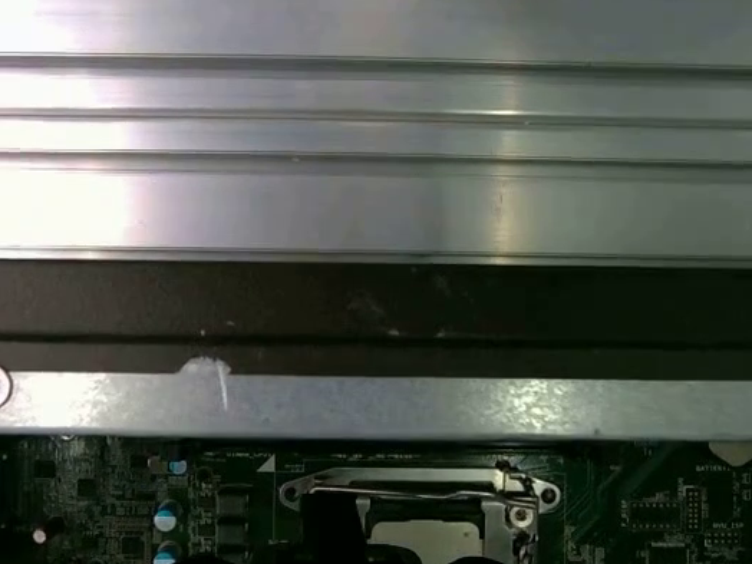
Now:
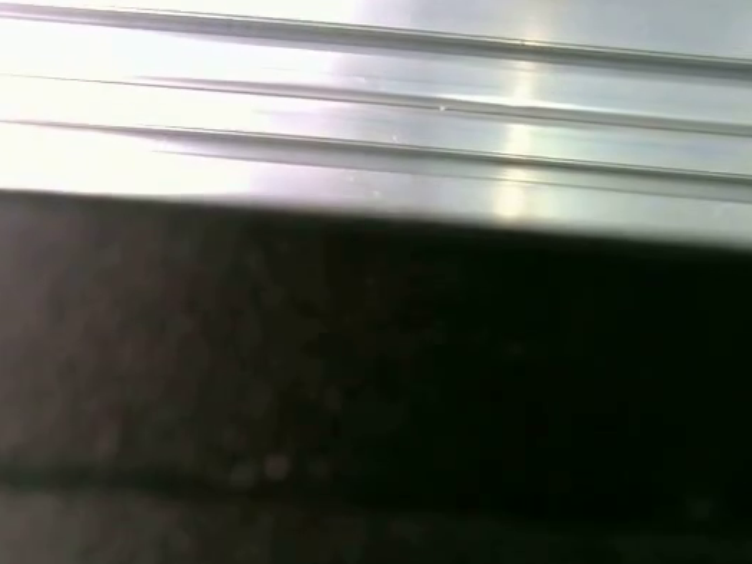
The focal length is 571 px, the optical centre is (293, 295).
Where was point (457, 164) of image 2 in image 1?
[543, 169]
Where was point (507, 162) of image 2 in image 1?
[583, 165]
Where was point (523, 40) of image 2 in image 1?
[592, 65]
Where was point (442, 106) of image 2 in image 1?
[529, 123]
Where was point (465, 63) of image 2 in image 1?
[546, 86]
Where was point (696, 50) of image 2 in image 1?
[733, 63]
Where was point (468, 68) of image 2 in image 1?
[548, 90]
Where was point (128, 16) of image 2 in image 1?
[269, 64]
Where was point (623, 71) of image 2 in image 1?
[674, 84]
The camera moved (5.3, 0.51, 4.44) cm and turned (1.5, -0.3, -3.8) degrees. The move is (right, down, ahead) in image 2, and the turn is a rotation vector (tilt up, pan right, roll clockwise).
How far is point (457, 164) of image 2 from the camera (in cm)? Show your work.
Same point in image 1: (543, 169)
Lens distortion: small
Corrected for the turn = (543, 169) rotated by (-1.5, 0.3, 3.8) degrees = (553, 201)
Disparity in x = 553 - 457 = 96 px
Pixels from centre = 553 - 293 = 260 px
Depth = (focal length * move right - pixels from centre * move ahead) / disparity = (571 * 5.3 - 260 * 4.44) / 96 = (3026.3 - 1154.4) / 96 = 1871.9 / 96 = 19.5 cm
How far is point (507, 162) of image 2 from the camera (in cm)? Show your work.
Same point in image 1: (583, 165)
Lens distortion: small
Corrected for the turn = (583, 165) rotated by (-1.5, 0.3, 3.8) degrees = (593, 200)
Disparity in x = 593 - 507 = 86 px
Pixels from centre = 593 - 293 = 300 px
Depth = (focal length * move right - pixels from centre * move ahead) / disparity = (571 * 5.3 - 300 * 4.44) / 86 = (3026.3 - 1332) / 86 = 1694.3 / 86 = 19.7 cm
